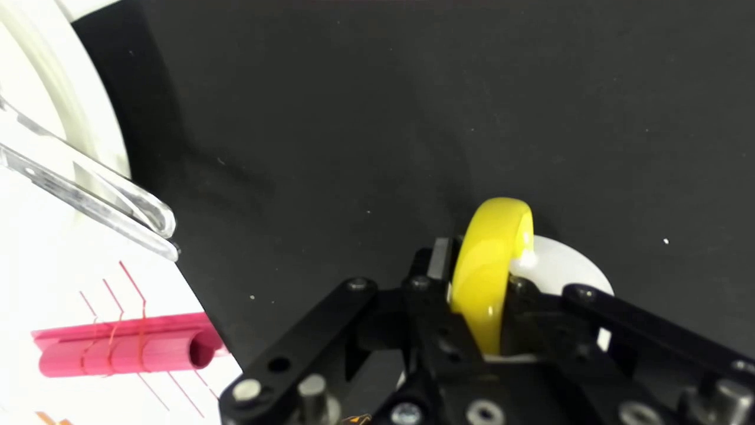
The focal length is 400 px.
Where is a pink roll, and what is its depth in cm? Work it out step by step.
Pixel: (118, 357)
Endpoints: (125, 320), (130, 373)
Apparent size = √((130 − 125)² + (373 − 320)²) = 53 px
Real size ≈ 4.2 cm
Distance from the camera = focal length × real size ÷ apparent size = 400 × 4.2 ÷ 53 = 31.7 cm
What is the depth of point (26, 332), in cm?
34.9
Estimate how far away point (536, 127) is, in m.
0.178
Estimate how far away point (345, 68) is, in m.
0.182
